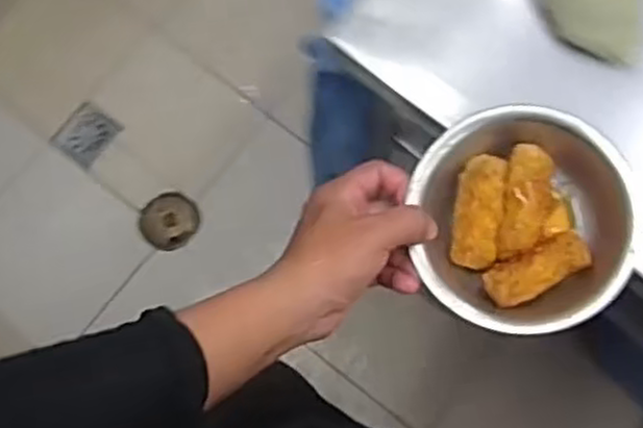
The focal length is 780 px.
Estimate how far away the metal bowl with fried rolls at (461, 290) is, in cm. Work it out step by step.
Edge pixels: (522, 105), (522, 337)
True size ≈ 15.8 cm
Apparent size = 337 - 105 = 232 px
Distance = focal length * true size / apparent size = 780 * 15.8 / 232 = 53.1 cm
